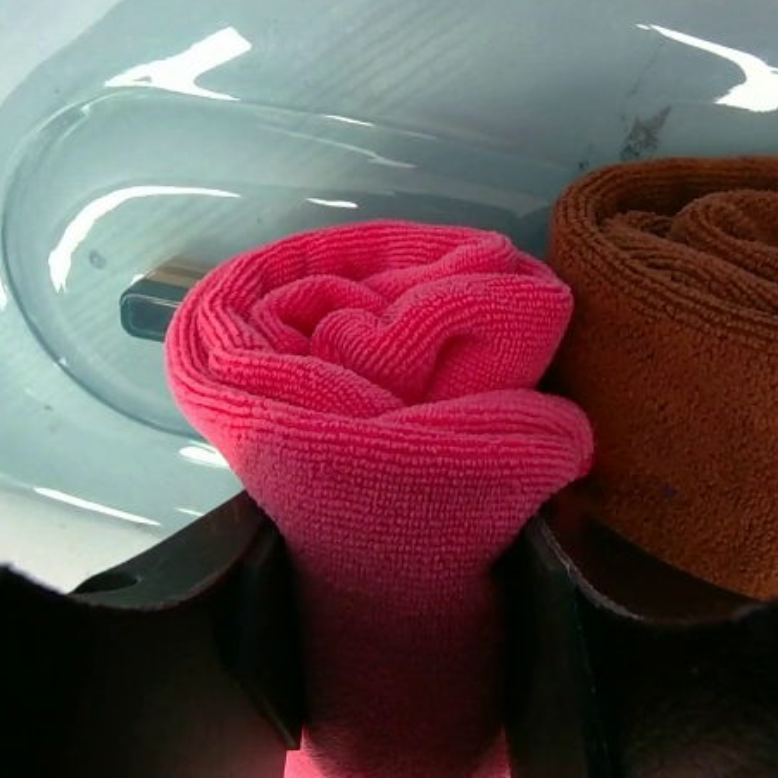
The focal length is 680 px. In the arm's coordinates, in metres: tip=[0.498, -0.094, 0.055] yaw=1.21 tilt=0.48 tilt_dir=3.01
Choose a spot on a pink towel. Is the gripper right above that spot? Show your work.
Pink towel: at (357, 364)
Where the gripper would land: (402, 456)
Gap right in the image: about -0.002 m
Gap up in the image: about 0.037 m
Image right, in the arm's axes = (cos(yaw), sin(yaw)) = (cos(1.21), sin(1.21)) = (0.353, 0.936)
Image up, in the arm's axes = (-sin(yaw), cos(yaw)) = (-0.936, 0.353)
Move = gap right * image right + gap up * image up = -0.002 * (0.353, 0.936) + 0.037 * (-0.936, 0.353) = (-0.035, 0.011) m
Target = tip + move = (0.498, -0.094) + (-0.035, 0.011) = (0.463, -0.083) m
Distance to move = sqrt((-0.035)^2 + 0.011^2) = 0.037 m
Lined up (within 0.02 m)? 0.037 >= 0.02, so no
